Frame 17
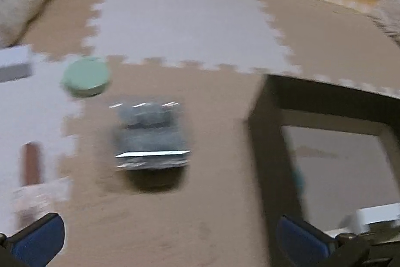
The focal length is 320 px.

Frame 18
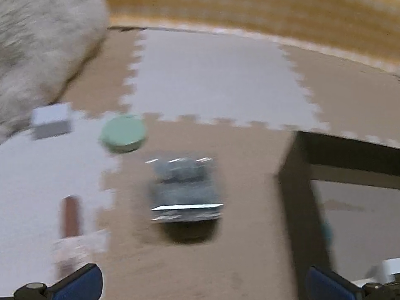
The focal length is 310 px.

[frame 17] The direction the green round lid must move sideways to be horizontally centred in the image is right.
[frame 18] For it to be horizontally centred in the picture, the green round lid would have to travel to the right.
